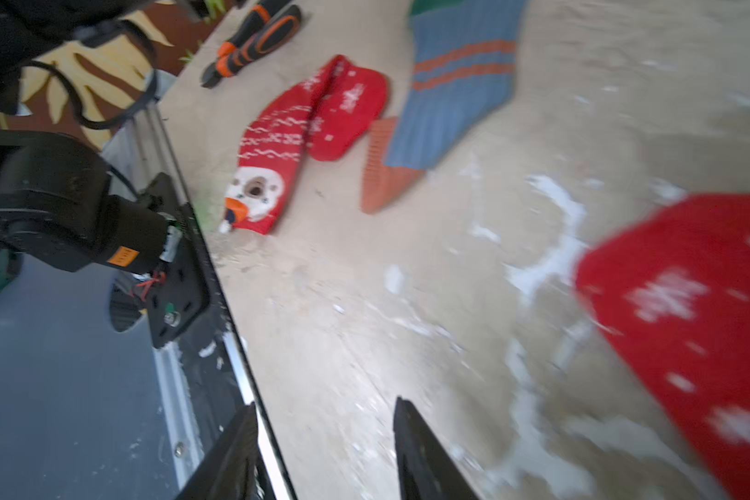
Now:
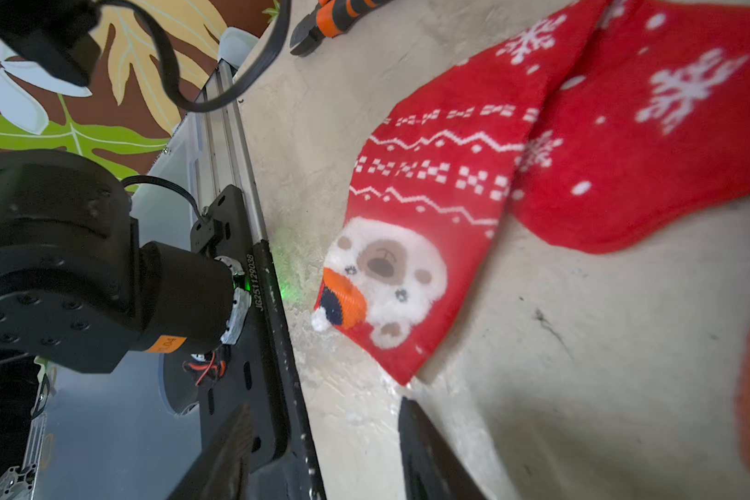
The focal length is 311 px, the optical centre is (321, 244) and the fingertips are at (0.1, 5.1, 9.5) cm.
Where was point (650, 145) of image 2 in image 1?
[346, 117]
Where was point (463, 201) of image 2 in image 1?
[286, 149]
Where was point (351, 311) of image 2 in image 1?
[240, 215]
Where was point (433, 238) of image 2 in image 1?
[276, 169]
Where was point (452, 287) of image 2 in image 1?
[285, 188]
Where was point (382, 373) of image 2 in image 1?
[257, 240]
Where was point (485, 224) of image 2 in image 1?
[295, 156]
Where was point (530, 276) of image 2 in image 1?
[314, 177]
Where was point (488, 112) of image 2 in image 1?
[294, 109]
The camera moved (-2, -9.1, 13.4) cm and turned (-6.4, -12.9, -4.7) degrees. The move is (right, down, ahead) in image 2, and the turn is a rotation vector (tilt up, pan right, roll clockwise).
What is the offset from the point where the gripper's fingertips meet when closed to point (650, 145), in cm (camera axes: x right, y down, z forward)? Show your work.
Same point in image 1: (346, 117)
Lens distortion: small
Without the rotation = (346, 117) rotated by (6.4, 12.9, 4.7) degrees = (436, 72)
Shift in x = 436 - 650 = -214 px
Pixels from centre = 436 - 321 = 115 px
Depth = (focal length * move right - pixels from centre * move ahead) / shift = (311 * (-2) - 115 * 13.4) / (-214) = (-622 - 1541) / (-214) = -2163 / (-214) = 10.1 cm
Right of the camera ≈ 10.7 cm
Down from the camera ≈ -3.0 cm
Offset = (right, down, depth) - fingertips = (10.7, -3.0, 10.1) - (0.1, 5.1, 9.5) = (10.6, -8.1, 0.6) cm
Would closing now pinch that exact spot? no
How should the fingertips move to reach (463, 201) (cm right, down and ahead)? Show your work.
Same point in image 1: (286, 149)
Lens distortion: small
Without the rotation = (286, 149) rotated by (6.4, 12.9, 4.7) degrees = (366, 109)
Shift in x = 366 - 463 = -97 px
Pixels from centre = 366 - 321 = 45 px
Depth = (focal length * move right - pixels from centre * move ahead) / shift = (311 * (-2) - 45 * 13.4) / (-97) = (-622 - 603) / (-97) = -1225 / (-97) = 12.6 cm
Right of the camera ≈ 5.7 cm
Down from the camera ≈ -1.6 cm
Offset = (right, down, depth) - fingertips = (5.7, -1.6, 12.6) - (0.1, 5.1, 9.5) = (5.6, -6.7, 3.1) cm
Would closing now pinch that exact spot? no
